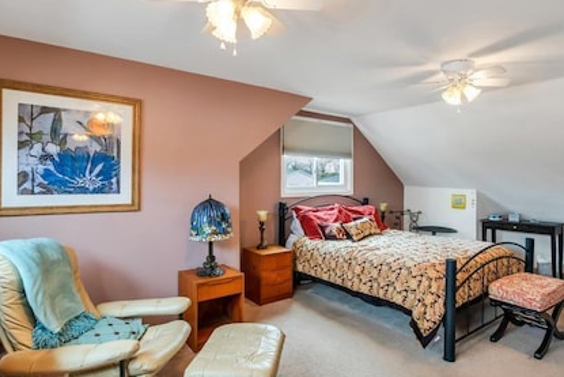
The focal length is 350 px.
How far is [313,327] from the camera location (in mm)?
3408

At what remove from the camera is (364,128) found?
212 inches

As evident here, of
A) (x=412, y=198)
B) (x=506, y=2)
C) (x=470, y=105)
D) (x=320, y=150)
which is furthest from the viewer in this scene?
(x=412, y=198)

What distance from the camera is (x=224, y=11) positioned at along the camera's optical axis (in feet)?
5.46

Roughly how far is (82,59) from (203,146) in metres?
1.18

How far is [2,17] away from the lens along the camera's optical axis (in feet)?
7.59

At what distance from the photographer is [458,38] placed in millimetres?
2320

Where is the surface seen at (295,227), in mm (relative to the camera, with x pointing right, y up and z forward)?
(207, -524, 4611)

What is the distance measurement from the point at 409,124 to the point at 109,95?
144 inches

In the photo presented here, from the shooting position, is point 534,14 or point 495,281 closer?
point 534,14

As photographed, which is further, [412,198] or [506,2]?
[412,198]

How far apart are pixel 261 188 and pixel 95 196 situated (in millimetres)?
2028

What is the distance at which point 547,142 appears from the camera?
373 centimetres

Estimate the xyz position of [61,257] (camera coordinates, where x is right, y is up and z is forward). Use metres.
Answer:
(-1.46, -0.46, 2.45)

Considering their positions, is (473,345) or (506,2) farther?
(473,345)

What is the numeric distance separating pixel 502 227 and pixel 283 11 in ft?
15.3

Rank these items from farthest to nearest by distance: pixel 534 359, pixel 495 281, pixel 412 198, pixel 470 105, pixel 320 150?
pixel 412 198, pixel 320 150, pixel 470 105, pixel 495 281, pixel 534 359

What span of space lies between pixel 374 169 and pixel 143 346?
4.54m

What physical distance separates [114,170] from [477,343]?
137 inches

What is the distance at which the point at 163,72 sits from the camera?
10.6 ft

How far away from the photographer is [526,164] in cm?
422

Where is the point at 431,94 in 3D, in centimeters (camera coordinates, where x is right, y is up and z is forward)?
(170, 106, 374)

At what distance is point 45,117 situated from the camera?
2.73 m
